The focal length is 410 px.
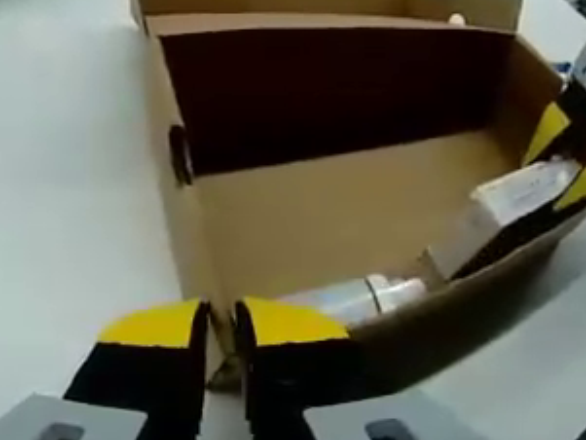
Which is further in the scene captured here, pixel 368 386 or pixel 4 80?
pixel 4 80

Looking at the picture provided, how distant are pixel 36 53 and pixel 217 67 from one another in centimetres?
18.5

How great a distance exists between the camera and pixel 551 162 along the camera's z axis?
0.778 ft

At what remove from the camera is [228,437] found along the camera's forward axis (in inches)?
7.06

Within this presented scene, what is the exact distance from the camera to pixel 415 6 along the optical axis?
38.4 centimetres

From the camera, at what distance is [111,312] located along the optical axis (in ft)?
0.629

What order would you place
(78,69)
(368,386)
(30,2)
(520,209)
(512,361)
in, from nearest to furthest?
(368,386) < (520,209) < (512,361) < (78,69) < (30,2)

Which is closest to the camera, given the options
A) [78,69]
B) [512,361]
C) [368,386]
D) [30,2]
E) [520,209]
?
[368,386]

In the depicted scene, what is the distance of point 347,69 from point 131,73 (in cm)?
16.3

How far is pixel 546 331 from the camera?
24.9 centimetres

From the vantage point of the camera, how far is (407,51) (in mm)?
250

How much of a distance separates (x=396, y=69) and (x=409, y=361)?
18.4 centimetres

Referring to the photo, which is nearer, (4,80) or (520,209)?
(520,209)

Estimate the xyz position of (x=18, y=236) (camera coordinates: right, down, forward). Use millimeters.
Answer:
(-150, 17, 194)

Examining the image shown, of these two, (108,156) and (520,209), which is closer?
(520,209)

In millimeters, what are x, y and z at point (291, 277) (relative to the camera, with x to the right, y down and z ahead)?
(0, 32, 227)

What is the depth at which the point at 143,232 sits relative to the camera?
0.718ft

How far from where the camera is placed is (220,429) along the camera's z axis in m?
0.181

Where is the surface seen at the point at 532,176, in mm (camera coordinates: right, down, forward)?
(150, -17, 226)

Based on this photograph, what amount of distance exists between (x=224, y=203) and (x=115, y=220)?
64 mm

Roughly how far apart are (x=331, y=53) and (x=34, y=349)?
231mm

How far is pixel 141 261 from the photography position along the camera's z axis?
0.210 metres

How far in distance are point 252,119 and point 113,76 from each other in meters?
0.121
